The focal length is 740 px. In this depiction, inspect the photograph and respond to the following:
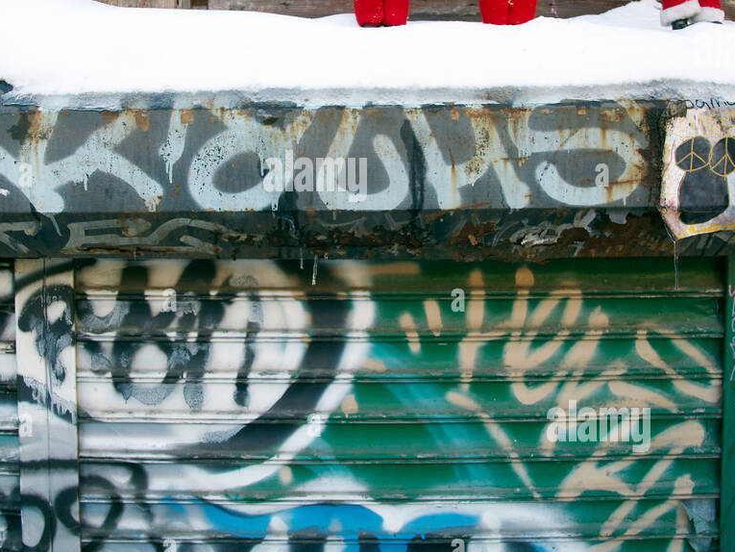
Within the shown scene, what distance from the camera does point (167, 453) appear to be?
3180 mm

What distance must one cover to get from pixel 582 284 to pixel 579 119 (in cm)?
83

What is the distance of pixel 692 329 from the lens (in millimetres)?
3381

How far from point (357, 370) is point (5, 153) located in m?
1.67

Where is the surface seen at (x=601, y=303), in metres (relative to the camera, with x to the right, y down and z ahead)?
(1.01, 0.11, 3.32)

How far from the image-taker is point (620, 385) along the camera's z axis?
132 inches

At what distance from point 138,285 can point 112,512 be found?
39.1 inches

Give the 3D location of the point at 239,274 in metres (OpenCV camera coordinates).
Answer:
(-0.55, -0.01, 3.12)

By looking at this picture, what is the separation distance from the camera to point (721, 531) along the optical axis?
3468mm

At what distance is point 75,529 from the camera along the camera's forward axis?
3180 millimetres

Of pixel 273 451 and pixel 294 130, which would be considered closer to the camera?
pixel 294 130

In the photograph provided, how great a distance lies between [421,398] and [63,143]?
1811mm

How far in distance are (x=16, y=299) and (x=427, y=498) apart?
1.96m

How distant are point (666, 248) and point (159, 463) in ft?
7.47

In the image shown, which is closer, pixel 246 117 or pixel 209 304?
pixel 246 117

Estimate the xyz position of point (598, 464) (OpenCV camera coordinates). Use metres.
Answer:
(0.99, 0.81, 3.37)

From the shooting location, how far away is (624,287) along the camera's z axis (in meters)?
3.31

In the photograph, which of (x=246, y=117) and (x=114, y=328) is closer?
(x=246, y=117)

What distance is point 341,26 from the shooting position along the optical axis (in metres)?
2.94

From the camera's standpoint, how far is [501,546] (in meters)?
3.36

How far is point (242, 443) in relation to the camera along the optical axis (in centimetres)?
320
